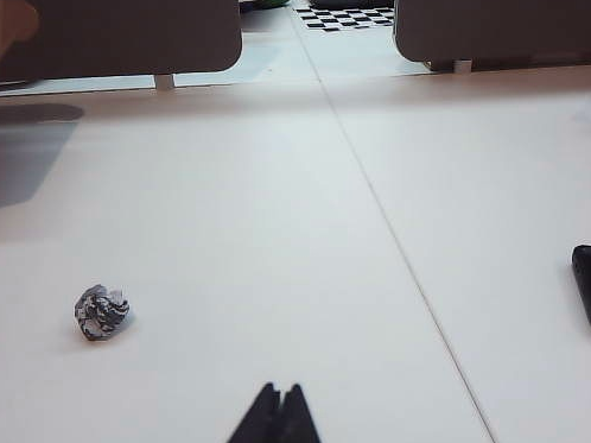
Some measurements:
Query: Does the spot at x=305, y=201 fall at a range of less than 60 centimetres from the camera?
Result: yes
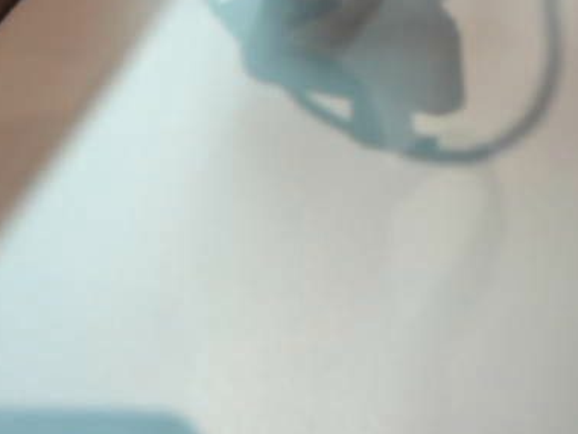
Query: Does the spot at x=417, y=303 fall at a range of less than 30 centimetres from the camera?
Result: yes
